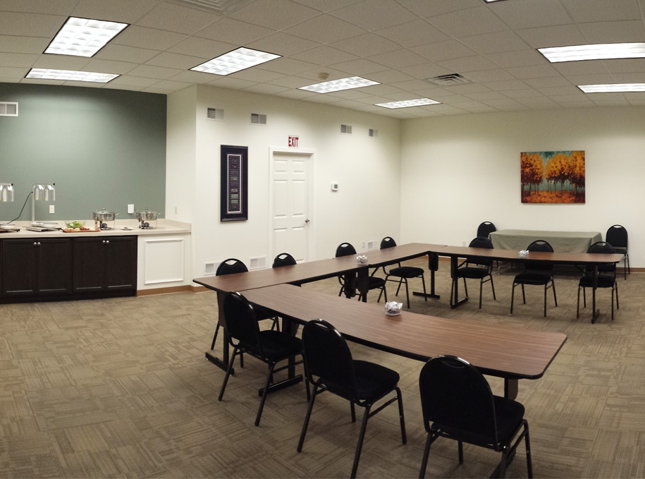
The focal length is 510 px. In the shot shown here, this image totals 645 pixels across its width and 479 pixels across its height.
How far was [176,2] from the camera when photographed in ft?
13.1

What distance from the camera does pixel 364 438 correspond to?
3137 millimetres

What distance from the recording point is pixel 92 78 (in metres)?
6.80

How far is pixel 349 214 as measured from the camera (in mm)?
9758

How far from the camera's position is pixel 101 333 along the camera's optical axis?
209 inches

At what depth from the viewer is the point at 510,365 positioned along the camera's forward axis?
248 cm

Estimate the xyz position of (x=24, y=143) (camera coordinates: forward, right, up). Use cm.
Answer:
(701, -413, 133)

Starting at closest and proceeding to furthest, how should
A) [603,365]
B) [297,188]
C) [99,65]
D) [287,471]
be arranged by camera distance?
1. [287,471]
2. [603,365]
3. [99,65]
4. [297,188]

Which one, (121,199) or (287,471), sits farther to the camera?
(121,199)

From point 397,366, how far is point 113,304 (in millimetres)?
4050

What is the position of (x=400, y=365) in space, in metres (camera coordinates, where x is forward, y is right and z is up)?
(4.42, 0.68, -1.10)

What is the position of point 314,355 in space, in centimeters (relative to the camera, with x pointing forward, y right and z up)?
(286, -5, -66)

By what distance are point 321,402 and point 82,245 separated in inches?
179

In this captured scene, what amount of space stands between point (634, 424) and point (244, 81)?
5894mm

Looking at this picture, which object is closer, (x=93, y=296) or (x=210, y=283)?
(x=210, y=283)

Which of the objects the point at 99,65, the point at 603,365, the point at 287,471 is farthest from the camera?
the point at 99,65

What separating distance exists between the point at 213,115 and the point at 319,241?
9.73ft

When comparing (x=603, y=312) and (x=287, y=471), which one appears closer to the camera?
(x=287, y=471)

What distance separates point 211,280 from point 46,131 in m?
4.29

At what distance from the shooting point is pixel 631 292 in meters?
7.45

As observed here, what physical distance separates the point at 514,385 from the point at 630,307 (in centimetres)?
475

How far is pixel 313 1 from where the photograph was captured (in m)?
4.01

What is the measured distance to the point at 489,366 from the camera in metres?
2.46
